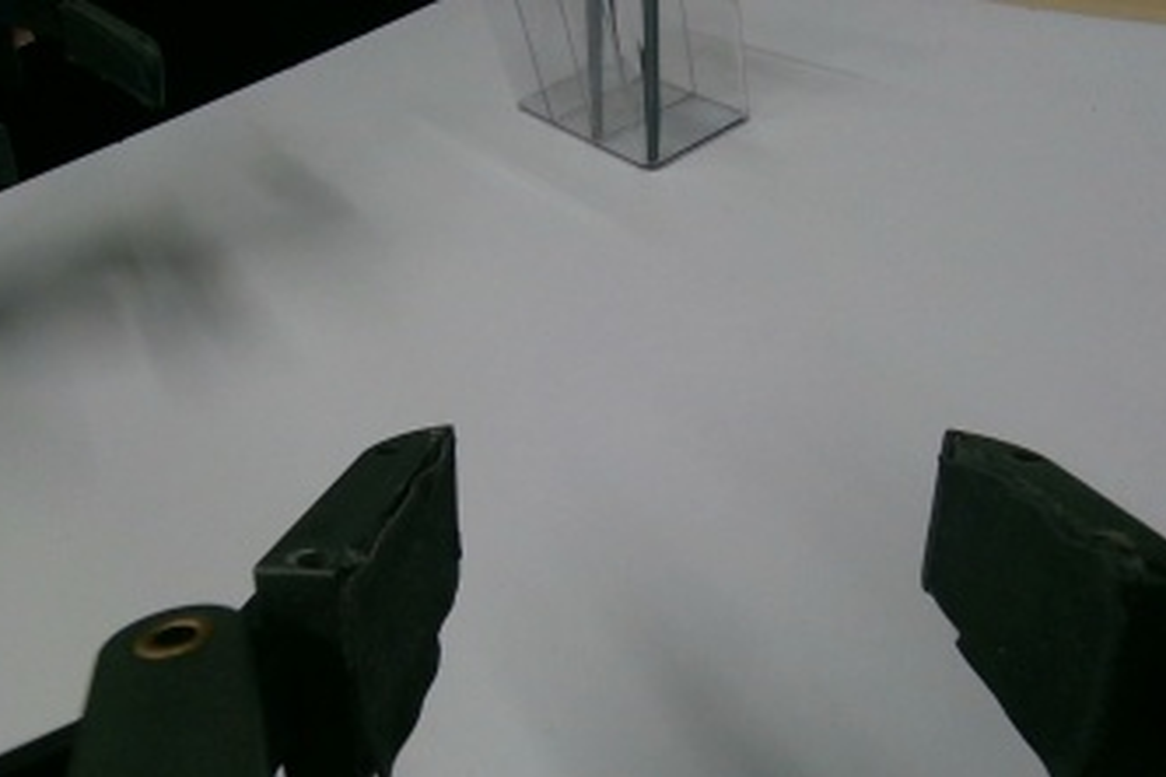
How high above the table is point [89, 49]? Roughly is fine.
0.10 metres
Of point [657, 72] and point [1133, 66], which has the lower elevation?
Point [1133, 66]
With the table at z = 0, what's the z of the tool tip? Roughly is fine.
0.07 metres
